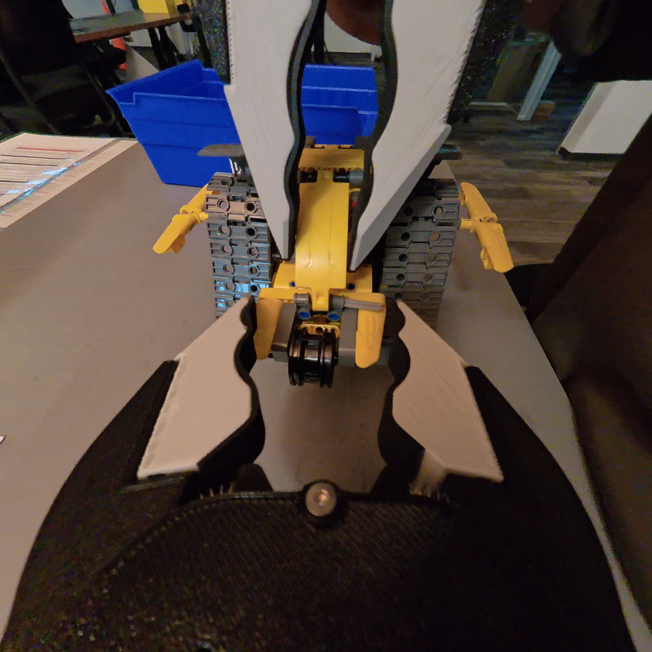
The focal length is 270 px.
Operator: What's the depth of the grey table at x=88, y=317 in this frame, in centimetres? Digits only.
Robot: 23.3
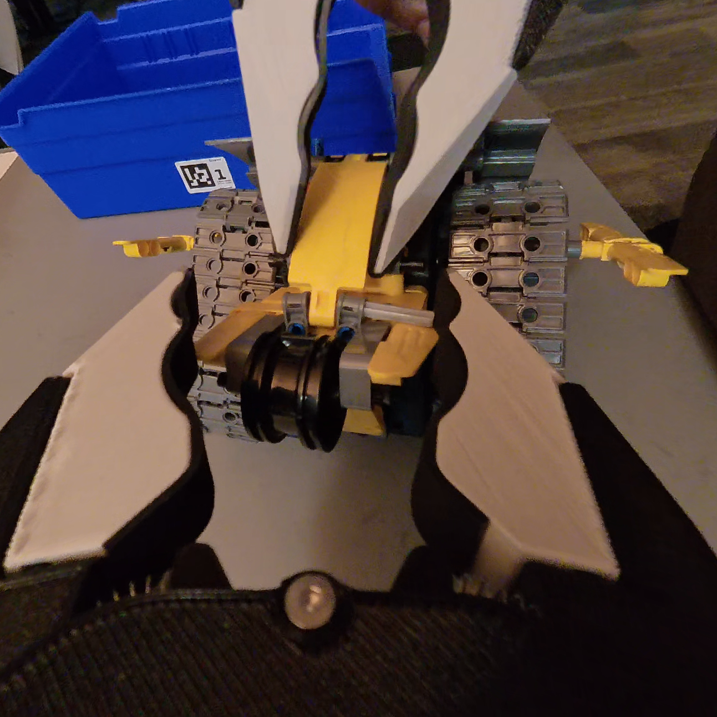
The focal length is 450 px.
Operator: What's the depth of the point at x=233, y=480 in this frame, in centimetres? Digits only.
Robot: 22.9
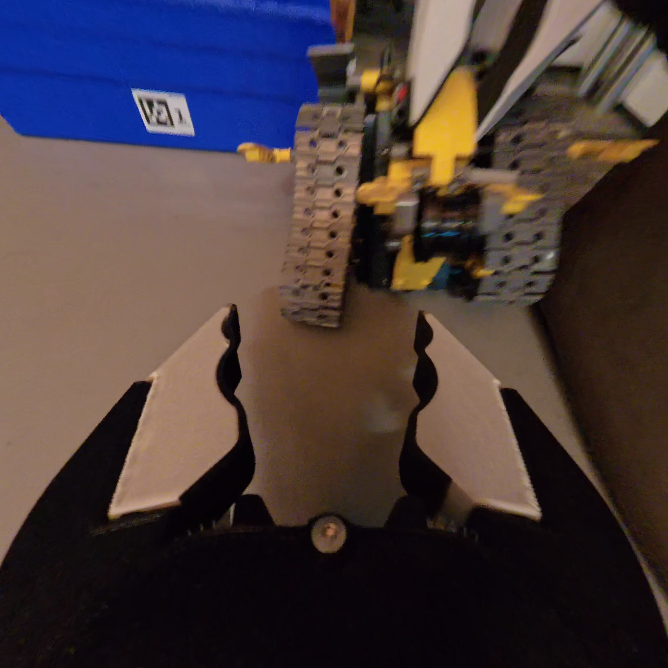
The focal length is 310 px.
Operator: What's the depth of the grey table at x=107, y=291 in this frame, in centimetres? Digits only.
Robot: 21.1
